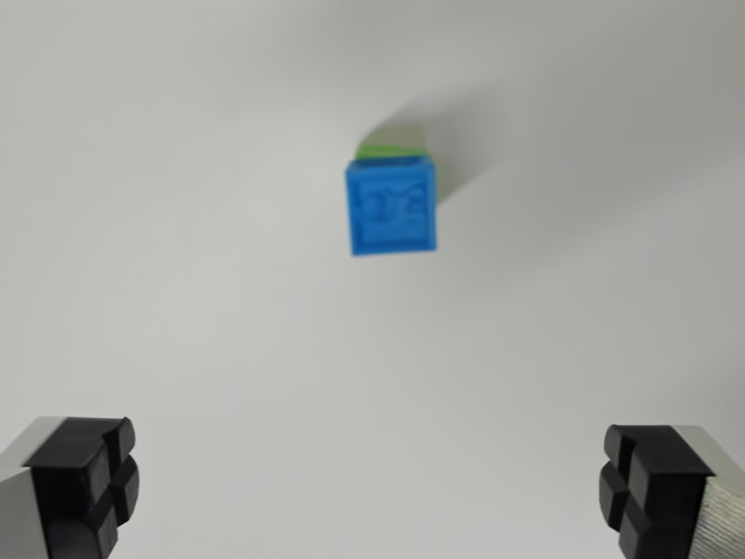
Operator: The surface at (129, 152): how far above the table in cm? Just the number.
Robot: 0.0
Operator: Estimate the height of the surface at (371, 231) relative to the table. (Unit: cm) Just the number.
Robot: 10.2
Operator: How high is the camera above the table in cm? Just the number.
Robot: 45.7
